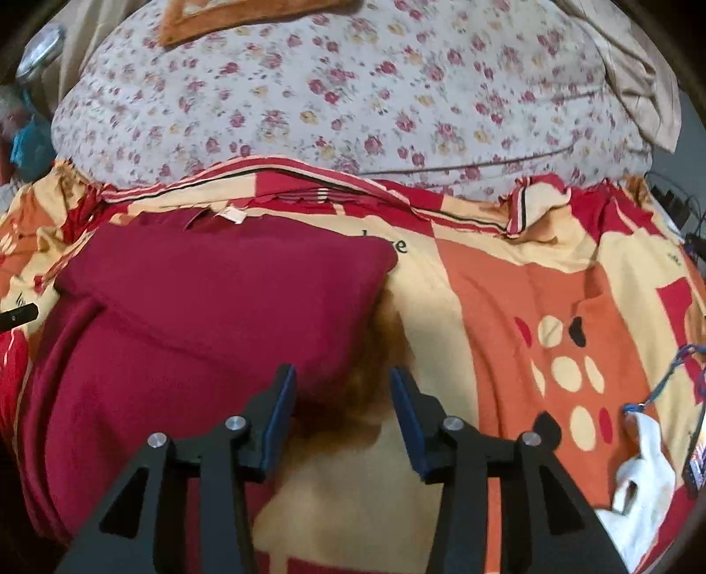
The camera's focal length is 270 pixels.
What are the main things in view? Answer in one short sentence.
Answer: A maroon garment, a colourful patterned bed cover, a white floral-print fabric bundle, a white cloth item, a blue cord and two black gripper jaws are in view.
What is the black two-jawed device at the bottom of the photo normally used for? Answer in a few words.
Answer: Grasping and picking up objects
Measured from the camera, is the patterned bedsheet at (530, 309) farther than pixel (185, 150)? Write 1 for yes and 0 for no.
Answer: 0
camera to the floral quilt at (353, 97) distance pls
No need to be exact. Answer in a sentence.
Answer: From the lens, the floral quilt at (353, 97) is about 31 centimeters away.
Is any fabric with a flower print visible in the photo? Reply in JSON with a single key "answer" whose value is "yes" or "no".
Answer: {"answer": "yes"}
